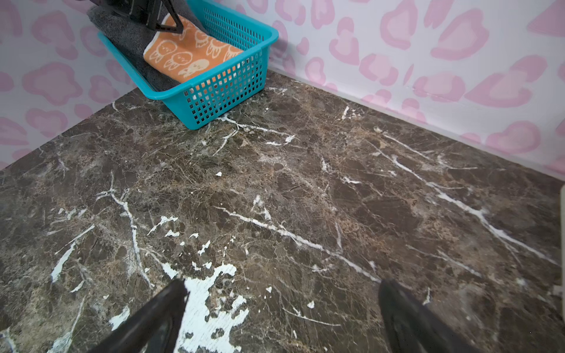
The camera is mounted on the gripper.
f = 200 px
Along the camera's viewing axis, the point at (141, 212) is 12.3 inches out.
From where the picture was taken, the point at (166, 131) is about 16.1 inches away.
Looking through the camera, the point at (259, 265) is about 10.2 inches away.
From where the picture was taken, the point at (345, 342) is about 8.3 inches away.
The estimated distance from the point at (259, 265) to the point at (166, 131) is 12.7 inches.
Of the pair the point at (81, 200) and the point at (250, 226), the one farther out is the point at (81, 200).
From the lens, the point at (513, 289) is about 8.9 inches away.
